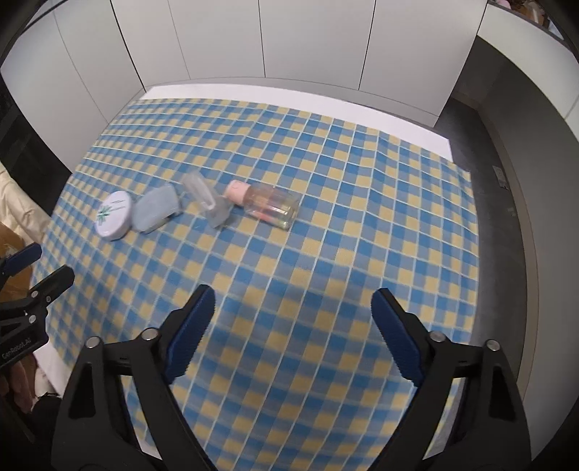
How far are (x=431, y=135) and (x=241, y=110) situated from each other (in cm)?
25.7

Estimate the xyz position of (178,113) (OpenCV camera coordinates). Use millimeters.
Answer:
(-160, -170, 256)

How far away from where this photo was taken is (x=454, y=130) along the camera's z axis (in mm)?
957

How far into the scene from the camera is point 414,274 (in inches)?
6.76

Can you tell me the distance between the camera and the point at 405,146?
228 mm

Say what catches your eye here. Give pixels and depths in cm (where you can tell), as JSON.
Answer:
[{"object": "grey counter", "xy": [525, 101]}, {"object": "pale blue case", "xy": [156, 213], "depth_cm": 18.7}, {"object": "pink cap", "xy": [237, 192], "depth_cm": 18.4}, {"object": "green logo", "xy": [104, 215], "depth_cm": 18.8}]

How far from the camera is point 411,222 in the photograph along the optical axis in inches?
7.51

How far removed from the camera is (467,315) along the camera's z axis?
15.5cm

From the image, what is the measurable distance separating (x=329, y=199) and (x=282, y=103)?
154mm

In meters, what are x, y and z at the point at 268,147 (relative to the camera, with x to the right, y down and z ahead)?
(-0.022, -0.090, 0.223)

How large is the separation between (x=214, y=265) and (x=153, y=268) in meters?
0.06

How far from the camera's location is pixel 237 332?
15.4 cm

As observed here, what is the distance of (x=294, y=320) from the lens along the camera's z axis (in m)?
0.16

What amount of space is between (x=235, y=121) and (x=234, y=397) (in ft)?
0.93

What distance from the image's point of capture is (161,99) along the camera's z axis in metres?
0.28

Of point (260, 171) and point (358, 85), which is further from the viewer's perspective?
point (358, 85)

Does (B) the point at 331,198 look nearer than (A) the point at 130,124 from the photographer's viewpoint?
Yes

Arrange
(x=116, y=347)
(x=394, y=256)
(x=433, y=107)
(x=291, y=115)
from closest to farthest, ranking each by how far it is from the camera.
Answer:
(x=116, y=347)
(x=394, y=256)
(x=291, y=115)
(x=433, y=107)
